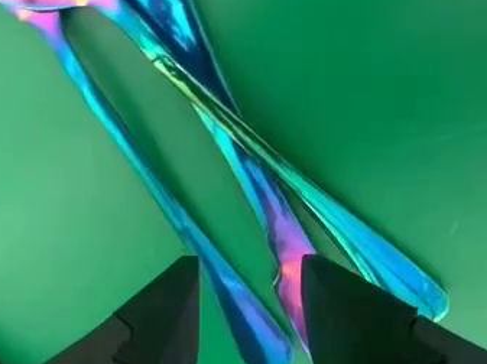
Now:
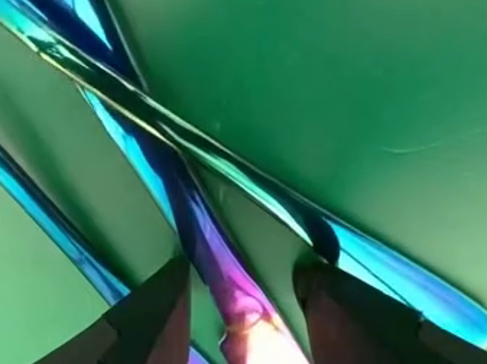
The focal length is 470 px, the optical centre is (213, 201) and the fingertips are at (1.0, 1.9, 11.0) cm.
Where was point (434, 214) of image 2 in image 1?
[404, 200]
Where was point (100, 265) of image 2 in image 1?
[195, 229]
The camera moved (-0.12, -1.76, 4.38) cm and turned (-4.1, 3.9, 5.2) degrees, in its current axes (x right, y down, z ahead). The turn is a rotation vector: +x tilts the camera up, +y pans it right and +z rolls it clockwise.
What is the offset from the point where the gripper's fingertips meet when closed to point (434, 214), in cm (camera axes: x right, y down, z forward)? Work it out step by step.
Same point in image 1: (404, 200)
Lens distortion: small
Without the rotation = (404, 200) rotated by (4.1, -3.9, -5.2) degrees = (366, 151)
Parallax in x = 366 − 434 = -68 px
Pixels from centre = 366 − 213 = 153 px
Depth = (focal length × move right − pixels from centre × move ahead) ÷ parallax = (470 × (-0.12) − 153 × 4.38) ÷ (-68) = (-56.4 − 670.14) ÷ (-68) = -726.54 ÷ (-68) = 10.7 cm
Right of the camera = (x − centre x) × depth ÷ focal length = (434 − 213) × 10.7 ÷ 470 = 5.0 cm
Down from the camera = (y − centre y) × depth ÷ focal length = (214 − 201) × 10.7 ÷ 470 = 0.3 cm
From the fingertips = (right, down, depth) − fingertips = (5.0, 0.3, 10.7) − (1.0, 1.9, 11.0) = (4.0, -1.6, -0.3) cm
If I closed now, would that point be between the fingertips? maybe
